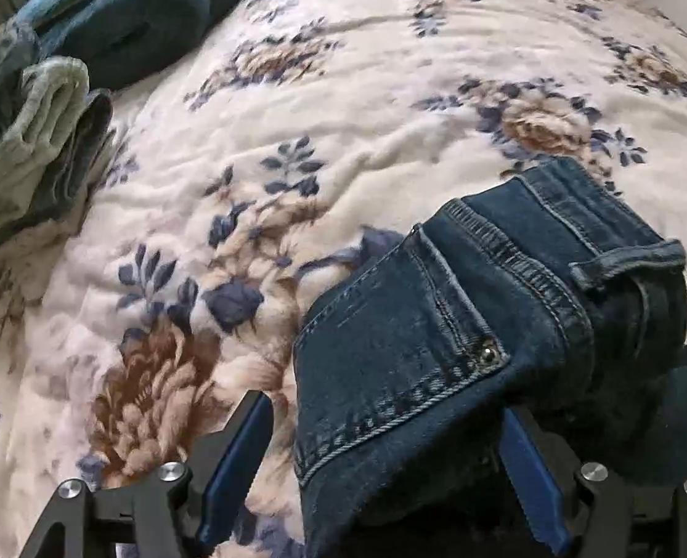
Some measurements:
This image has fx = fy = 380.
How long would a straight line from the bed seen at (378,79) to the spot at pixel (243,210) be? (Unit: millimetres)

Somewhere around 198 mm.

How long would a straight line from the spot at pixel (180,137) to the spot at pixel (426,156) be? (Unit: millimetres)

Somewhere around 283 mm.

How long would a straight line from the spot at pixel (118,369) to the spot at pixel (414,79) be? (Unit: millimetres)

Somewhere around 379 mm.

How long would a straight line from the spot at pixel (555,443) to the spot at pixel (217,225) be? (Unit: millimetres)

Somewhere around 283 mm.

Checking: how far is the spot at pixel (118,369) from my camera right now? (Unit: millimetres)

248 mm or so.

